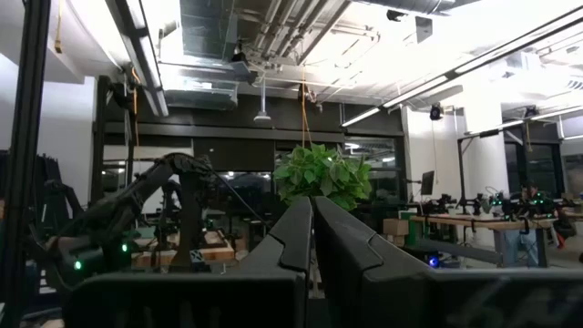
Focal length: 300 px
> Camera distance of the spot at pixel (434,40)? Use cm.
about 359 cm
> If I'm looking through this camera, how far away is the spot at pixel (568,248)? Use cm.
about 405 cm
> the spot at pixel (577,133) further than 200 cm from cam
yep
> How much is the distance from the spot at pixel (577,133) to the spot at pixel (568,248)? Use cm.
about 180 cm
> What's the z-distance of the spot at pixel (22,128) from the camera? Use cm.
about 66 cm
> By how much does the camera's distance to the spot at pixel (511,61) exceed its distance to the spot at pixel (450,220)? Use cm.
about 66 cm
